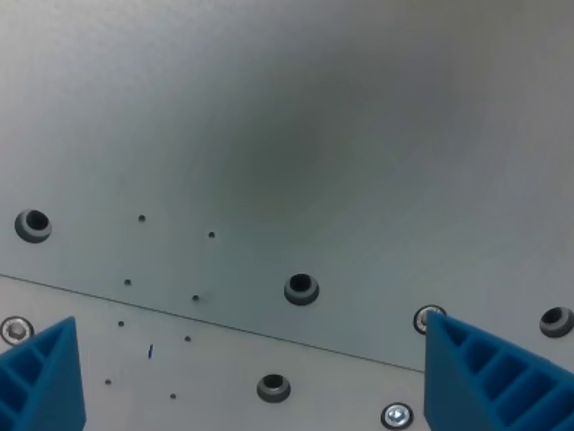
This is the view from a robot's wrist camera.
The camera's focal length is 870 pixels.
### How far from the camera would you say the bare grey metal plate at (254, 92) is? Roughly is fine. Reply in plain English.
The picture puts the bare grey metal plate at (254, 92) at a depth of 446mm.

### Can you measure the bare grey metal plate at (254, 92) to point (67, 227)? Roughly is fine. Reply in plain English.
The distance from the bare grey metal plate at (254, 92) to point (67, 227) is 124mm.

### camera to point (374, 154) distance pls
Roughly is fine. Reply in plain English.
The picture puts point (374, 154) at a depth of 461mm.

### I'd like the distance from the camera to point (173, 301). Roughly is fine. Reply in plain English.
Point (173, 301) sits 487mm from the camera.

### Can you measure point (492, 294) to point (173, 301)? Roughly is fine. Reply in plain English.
The Euclidean distance from point (492, 294) to point (173, 301) measures 178mm.

